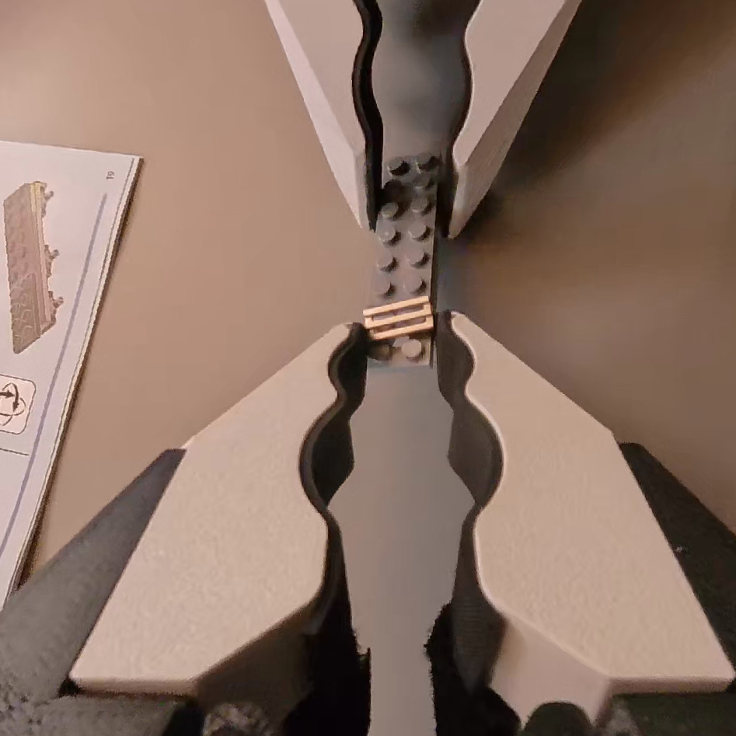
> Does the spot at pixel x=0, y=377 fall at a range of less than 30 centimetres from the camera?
Yep
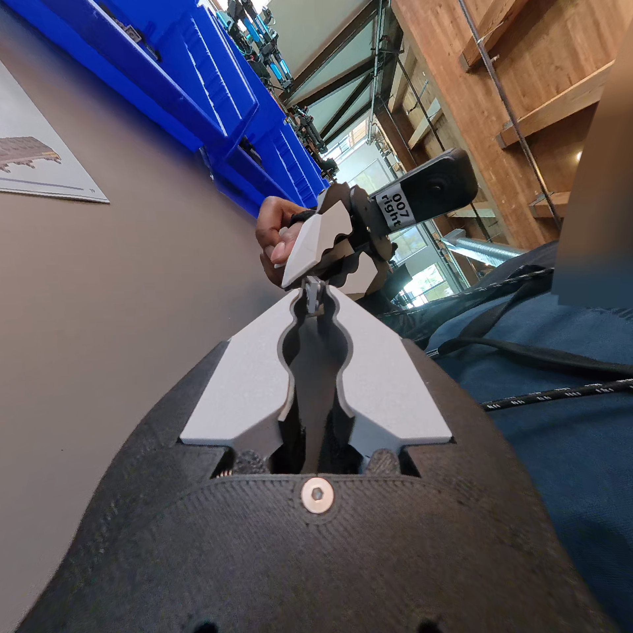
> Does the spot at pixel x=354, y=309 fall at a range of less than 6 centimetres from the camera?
Nope
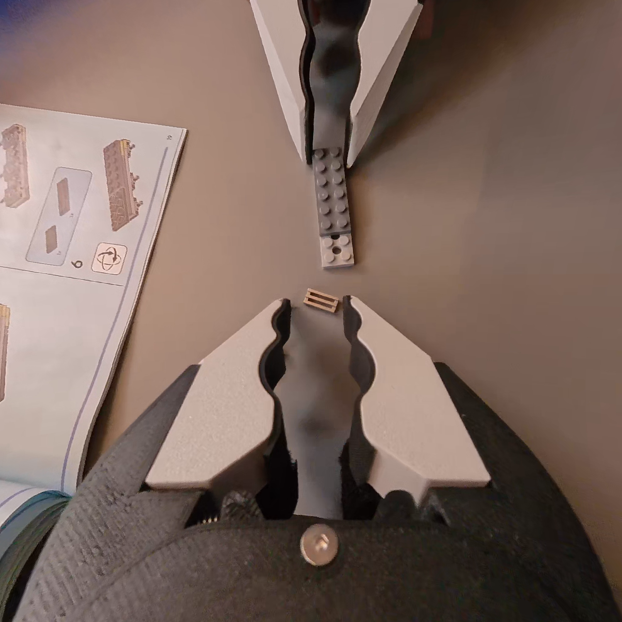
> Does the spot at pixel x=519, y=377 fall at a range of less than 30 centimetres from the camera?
Yep
